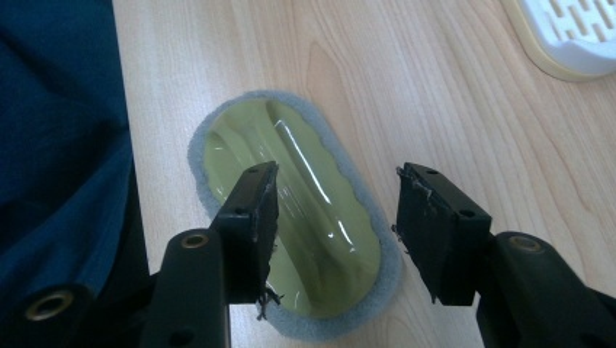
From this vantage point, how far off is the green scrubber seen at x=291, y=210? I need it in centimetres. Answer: In camera coordinates, the green scrubber seen at x=291, y=210 has a depth of 15.4 cm.
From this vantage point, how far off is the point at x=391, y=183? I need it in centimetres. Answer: The point at x=391, y=183 has a depth from the camera of 18.9 cm.
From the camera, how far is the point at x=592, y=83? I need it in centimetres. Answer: Seen from the camera, the point at x=592, y=83 lies at a depth of 20.2 cm.
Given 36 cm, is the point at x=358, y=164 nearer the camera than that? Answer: Yes
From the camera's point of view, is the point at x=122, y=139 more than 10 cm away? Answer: Yes
